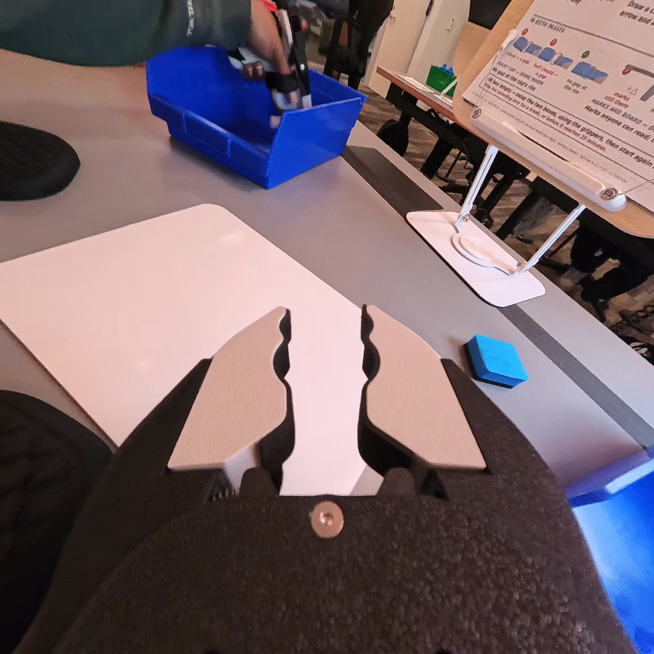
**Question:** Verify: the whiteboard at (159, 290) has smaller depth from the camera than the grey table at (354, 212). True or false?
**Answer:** true

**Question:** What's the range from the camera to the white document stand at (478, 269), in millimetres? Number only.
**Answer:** 430

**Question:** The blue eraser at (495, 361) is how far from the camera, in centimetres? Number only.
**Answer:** 28.4

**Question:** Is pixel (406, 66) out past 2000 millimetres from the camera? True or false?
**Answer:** true

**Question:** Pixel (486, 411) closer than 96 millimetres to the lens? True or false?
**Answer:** true

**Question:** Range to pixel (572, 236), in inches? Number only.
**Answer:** 92.1

